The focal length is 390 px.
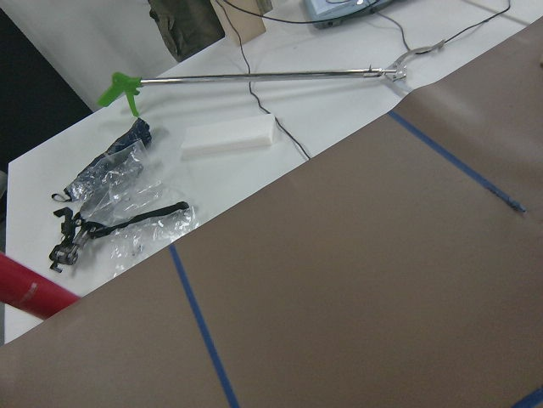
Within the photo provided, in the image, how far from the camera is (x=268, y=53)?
3.307 ft

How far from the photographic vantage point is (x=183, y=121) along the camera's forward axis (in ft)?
3.126

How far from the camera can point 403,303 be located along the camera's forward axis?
439 millimetres

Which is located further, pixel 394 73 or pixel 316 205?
pixel 394 73

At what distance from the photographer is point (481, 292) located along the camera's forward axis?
0.420 m

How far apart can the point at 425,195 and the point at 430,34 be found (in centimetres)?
51.4

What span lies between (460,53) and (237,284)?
2.108 ft

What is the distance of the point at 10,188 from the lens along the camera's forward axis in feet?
3.360

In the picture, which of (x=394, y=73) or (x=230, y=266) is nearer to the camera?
(x=230, y=266)

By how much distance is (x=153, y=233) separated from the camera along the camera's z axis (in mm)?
743

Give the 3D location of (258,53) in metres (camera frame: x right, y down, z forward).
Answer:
(-0.035, -0.397, 1.025)

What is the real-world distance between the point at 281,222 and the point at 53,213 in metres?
0.534

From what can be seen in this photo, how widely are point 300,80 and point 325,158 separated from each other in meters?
0.372

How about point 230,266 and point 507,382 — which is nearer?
point 507,382

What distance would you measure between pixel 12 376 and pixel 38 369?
44mm

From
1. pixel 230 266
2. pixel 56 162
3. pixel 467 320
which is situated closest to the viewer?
pixel 467 320

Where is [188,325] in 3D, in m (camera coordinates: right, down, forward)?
(-0.107, 0.154, 0.508)

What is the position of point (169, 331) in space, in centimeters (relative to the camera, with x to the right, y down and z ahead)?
(-13.3, 16.2, 51.2)

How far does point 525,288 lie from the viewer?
408 millimetres

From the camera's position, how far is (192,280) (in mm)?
547

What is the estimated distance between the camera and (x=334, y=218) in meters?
0.531

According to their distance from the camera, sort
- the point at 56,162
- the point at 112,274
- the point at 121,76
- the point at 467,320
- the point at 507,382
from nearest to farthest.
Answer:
the point at 507,382, the point at 467,320, the point at 112,274, the point at 121,76, the point at 56,162

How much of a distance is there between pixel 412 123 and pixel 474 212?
6.74 inches
